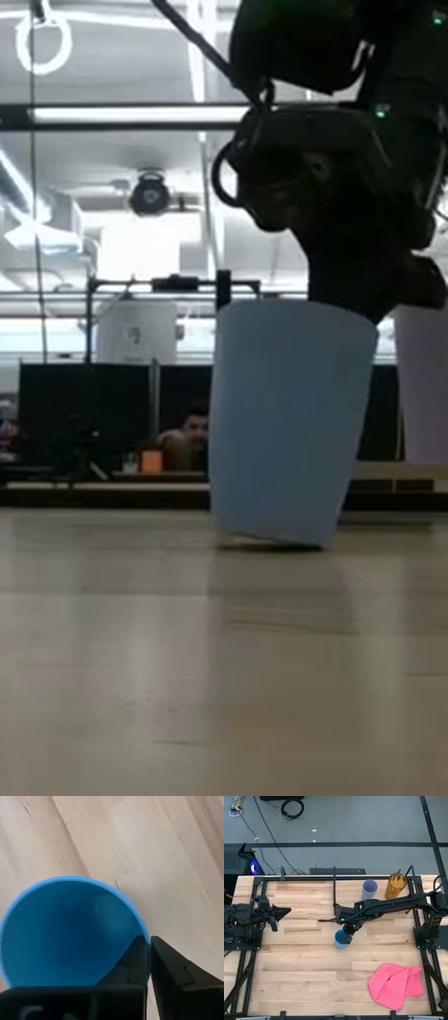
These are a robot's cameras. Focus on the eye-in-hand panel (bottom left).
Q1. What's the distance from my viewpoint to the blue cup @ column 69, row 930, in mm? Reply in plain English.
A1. The distance from the camera to the blue cup @ column 69, row 930 is 161 mm.

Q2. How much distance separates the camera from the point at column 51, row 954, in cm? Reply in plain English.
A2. The point at column 51, row 954 sits 13.7 cm from the camera.

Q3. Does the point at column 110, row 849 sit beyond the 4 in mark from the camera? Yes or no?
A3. yes

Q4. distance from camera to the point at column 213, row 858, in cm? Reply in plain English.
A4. The estimated depth of the point at column 213, row 858 from the camera is 17.6 cm.

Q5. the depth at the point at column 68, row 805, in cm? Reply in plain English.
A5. The point at column 68, row 805 lies at roughly 21.1 cm from the camera.

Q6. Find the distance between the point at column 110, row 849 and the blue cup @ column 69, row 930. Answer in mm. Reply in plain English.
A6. The distance separating the point at column 110, row 849 and the blue cup @ column 69, row 930 is roughly 91 mm.

